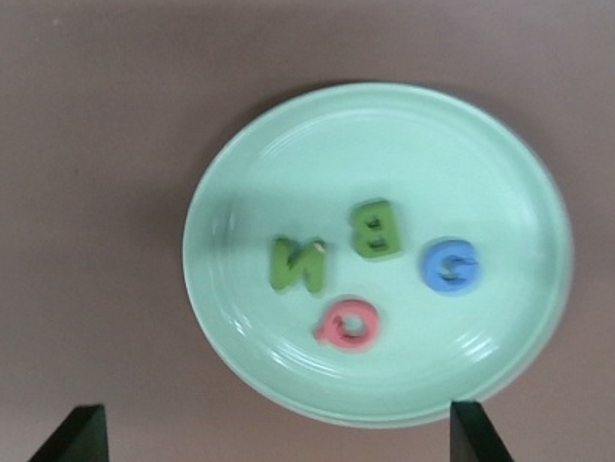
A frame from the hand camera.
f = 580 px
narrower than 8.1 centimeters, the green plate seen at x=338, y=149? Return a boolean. False
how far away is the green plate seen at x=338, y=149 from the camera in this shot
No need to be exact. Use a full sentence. The photo places the green plate seen at x=338, y=149 at a depth of 30 centimeters.
